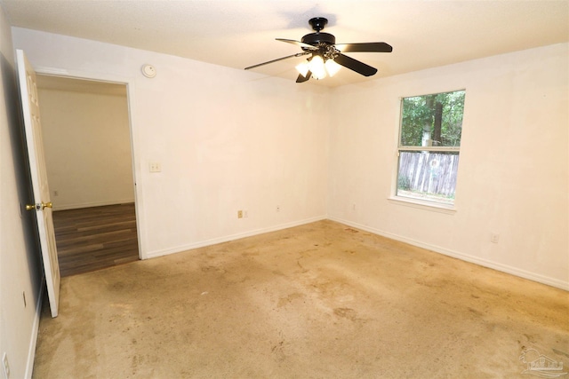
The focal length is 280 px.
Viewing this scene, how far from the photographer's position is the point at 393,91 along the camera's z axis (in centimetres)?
389

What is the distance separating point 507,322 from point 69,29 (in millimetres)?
4430

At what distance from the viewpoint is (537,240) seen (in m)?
2.84

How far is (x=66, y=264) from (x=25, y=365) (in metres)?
1.87

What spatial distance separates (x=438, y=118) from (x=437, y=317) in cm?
247

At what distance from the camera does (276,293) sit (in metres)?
2.56

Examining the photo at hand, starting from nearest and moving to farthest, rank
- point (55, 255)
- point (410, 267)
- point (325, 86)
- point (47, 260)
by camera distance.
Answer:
point (47, 260) < point (55, 255) < point (410, 267) < point (325, 86)

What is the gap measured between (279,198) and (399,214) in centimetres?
181

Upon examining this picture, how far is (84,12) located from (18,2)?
0.39 m

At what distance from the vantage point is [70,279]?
9.11 ft

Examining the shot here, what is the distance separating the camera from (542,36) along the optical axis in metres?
2.45

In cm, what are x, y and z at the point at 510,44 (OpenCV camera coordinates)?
(217, -139, 264)

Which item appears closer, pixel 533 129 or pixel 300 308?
pixel 300 308

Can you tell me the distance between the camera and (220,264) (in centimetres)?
317

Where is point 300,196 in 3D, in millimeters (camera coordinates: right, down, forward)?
(264, 121, 4680)

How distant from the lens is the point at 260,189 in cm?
417

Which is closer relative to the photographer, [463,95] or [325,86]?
[463,95]

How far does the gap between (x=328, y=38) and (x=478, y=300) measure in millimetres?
2586

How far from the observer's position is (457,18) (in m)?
2.11

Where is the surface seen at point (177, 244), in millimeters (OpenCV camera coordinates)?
(-1353, 696, 3486)

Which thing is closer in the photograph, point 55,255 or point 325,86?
point 55,255

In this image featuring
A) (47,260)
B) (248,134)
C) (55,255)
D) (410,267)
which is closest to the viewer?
(47,260)

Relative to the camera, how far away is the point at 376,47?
192 centimetres
